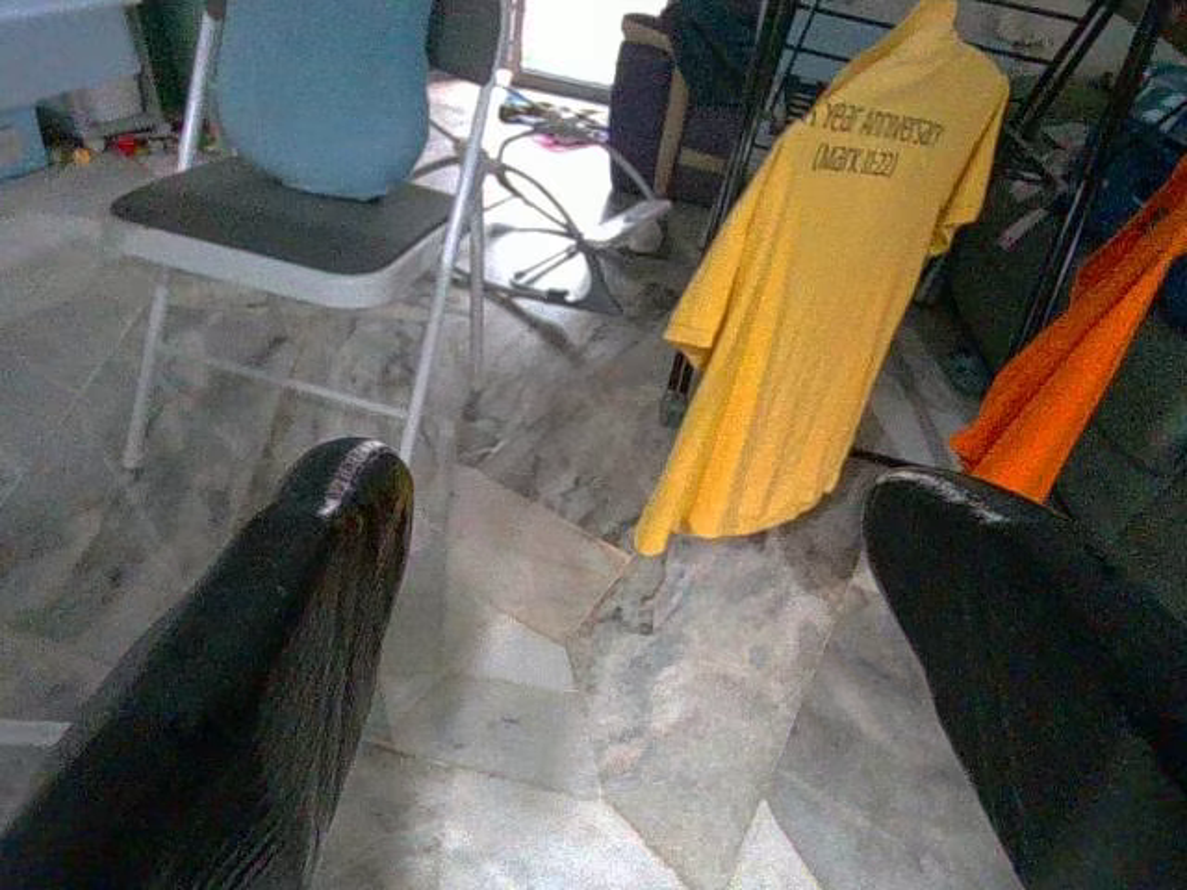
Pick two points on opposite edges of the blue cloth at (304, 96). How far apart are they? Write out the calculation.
True span: about 26.7 cm
Edges: (215, 94), (425, 101)
Span in pixels = sqrt((425 - 215)^2 + (101 - 94)^2) = 210 px
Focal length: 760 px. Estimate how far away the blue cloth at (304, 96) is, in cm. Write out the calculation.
Distance from the camera = focal length * true span / span in pixels = 760 * 26.7 / 210 = 96.6 cm
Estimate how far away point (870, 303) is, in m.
0.87
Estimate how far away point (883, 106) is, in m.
0.73
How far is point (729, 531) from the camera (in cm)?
99.1
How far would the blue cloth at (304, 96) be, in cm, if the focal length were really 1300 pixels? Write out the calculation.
Distance from the camera = focal length * true span / span in pixels = 1300 * 26.7 / 210 = 165.3 cm
